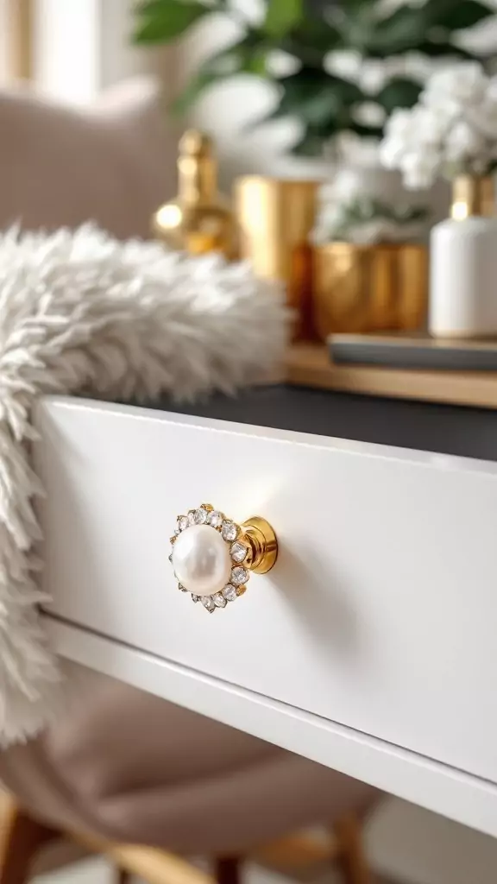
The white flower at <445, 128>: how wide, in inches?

2.7 inches.

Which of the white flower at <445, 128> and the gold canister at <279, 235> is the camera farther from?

The gold canister.

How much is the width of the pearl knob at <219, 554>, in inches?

1.4 inches.

